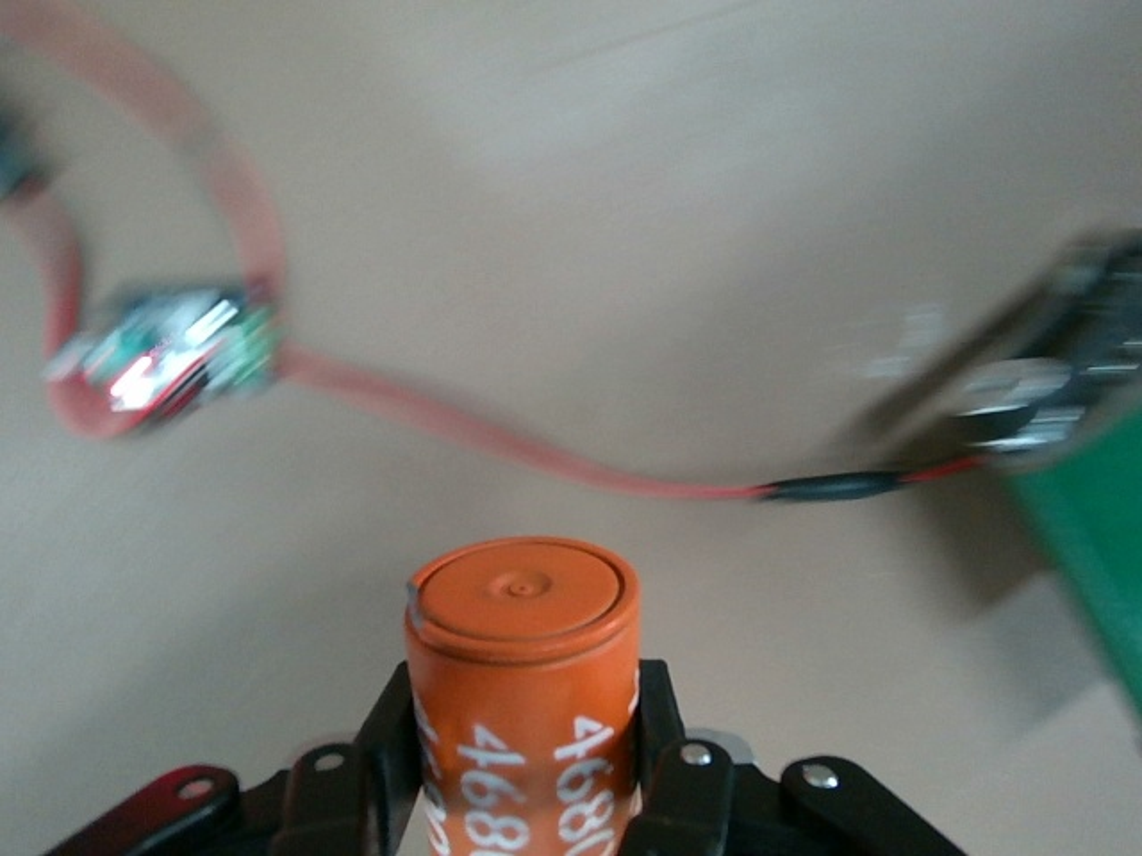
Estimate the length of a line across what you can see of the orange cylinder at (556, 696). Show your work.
Physical size ≈ 4.0 cm
Edges: (414, 696), (636, 696)
Size in the image = 636 - 414 = 222 px
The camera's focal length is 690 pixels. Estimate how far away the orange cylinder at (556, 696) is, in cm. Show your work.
Depth = focal length × physical size / size in the image = 690 × 4.0 / 222 = 12.4 cm
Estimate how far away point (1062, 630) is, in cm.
31.6
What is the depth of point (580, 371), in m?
0.26
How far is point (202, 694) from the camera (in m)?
0.26
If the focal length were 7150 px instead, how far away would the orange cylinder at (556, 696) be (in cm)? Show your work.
Depth = focal length × physical size / size in the image = 7150 × 4.0 / 222 = 128.8 cm
